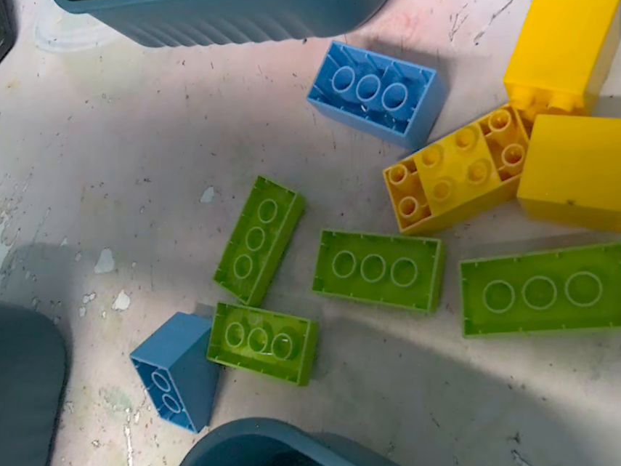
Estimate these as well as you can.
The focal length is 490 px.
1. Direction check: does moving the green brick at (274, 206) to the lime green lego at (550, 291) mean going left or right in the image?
Right
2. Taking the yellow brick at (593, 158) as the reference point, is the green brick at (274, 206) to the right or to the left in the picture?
Left
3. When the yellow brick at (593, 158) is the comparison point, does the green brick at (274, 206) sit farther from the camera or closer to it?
Farther
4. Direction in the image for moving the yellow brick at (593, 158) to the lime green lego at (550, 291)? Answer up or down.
Down
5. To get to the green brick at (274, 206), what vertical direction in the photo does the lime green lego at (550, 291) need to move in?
Up
